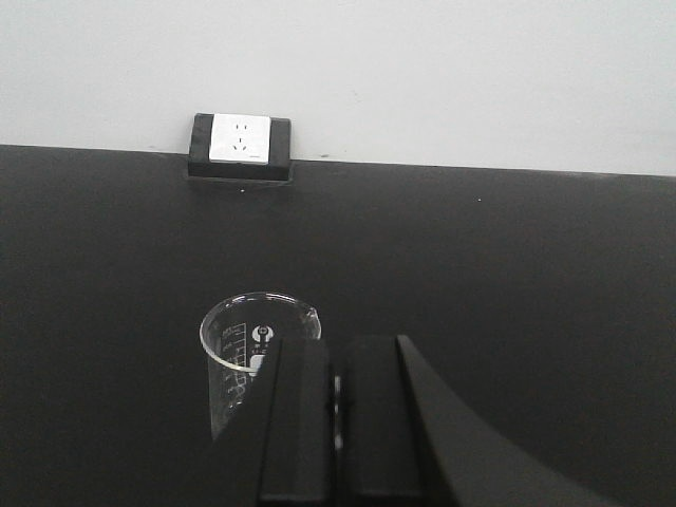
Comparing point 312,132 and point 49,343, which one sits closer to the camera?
point 49,343

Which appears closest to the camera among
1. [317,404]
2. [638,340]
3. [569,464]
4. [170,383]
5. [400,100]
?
[317,404]

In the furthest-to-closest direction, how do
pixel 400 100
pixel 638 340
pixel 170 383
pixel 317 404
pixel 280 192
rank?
pixel 400 100 > pixel 280 192 > pixel 638 340 > pixel 170 383 > pixel 317 404

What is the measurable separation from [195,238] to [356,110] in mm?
344

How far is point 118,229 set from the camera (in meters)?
0.61

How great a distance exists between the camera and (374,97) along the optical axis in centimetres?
79.9

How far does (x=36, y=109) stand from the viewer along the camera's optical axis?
0.78 metres

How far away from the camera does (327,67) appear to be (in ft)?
2.54

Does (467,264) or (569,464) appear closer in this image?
(569,464)

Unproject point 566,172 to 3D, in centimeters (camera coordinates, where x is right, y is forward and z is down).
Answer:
(38.2, 87.4, -10.9)

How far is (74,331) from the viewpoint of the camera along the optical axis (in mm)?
451

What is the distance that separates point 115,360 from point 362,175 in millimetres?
479

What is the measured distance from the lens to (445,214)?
0.70 m

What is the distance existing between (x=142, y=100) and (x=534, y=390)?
0.66 meters

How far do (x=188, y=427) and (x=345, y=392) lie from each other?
31.4 cm

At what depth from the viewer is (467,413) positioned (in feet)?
0.29

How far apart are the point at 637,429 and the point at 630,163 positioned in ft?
1.98

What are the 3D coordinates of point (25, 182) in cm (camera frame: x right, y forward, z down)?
(-41.3, 70.0, -7.4)

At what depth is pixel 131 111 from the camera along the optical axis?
78.9cm

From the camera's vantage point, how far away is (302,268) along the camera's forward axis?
0.56 metres

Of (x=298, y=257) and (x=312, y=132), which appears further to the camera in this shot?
(x=312, y=132)

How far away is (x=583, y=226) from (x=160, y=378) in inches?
22.28

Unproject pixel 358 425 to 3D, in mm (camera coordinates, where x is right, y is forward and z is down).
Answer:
(3, 85, 30)
